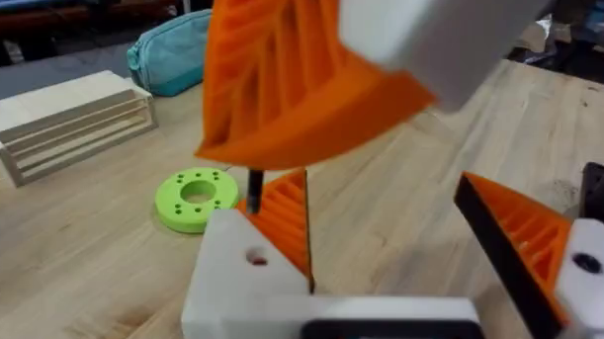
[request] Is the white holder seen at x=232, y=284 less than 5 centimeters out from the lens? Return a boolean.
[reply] False
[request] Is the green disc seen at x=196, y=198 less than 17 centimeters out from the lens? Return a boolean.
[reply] False
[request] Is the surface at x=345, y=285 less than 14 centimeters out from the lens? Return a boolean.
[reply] False
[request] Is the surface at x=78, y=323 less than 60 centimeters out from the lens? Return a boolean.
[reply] True
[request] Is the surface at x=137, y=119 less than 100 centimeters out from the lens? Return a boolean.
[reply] True
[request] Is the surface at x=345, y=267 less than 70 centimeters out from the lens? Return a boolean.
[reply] True
